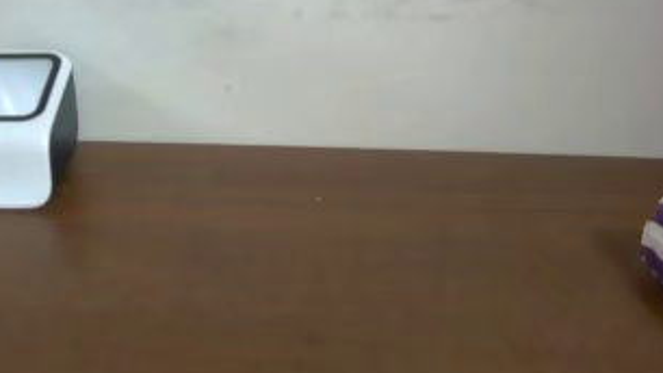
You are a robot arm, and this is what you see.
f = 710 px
Distance between the scanner at <7, 137> and the point at <180, 265> please
In millimeters, please.

Estimated: 165 mm.

How far away from the viewer does the point at <180, 265> sit, in millimeters?

Somewhere near 452 mm.

Not the pixel distance, the real one: how far is the point at <622, 33> from the point at <105, 7>, in millimeters?

It's about 415 mm.

